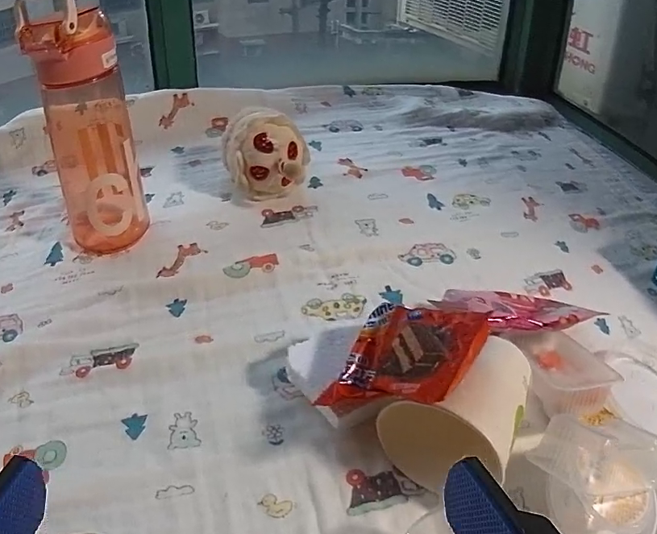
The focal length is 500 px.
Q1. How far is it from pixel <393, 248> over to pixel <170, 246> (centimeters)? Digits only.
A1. 19.8

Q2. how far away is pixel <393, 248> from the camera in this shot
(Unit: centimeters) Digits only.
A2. 44.1

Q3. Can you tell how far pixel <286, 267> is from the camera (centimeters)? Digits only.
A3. 40.8

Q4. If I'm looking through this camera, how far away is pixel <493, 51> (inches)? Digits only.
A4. 32.2

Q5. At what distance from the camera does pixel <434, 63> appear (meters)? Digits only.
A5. 0.782

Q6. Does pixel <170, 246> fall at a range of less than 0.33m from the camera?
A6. no

